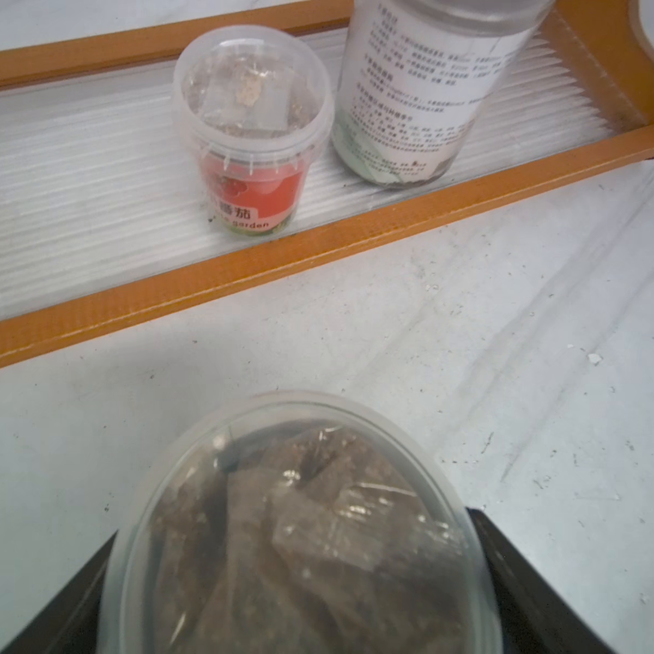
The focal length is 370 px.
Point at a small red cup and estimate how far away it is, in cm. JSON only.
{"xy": [254, 137], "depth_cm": 14.9}
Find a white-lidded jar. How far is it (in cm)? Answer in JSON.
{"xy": [415, 96], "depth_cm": 17.1}
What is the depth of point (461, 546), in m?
0.08
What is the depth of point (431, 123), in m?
0.18
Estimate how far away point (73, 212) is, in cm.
21.1
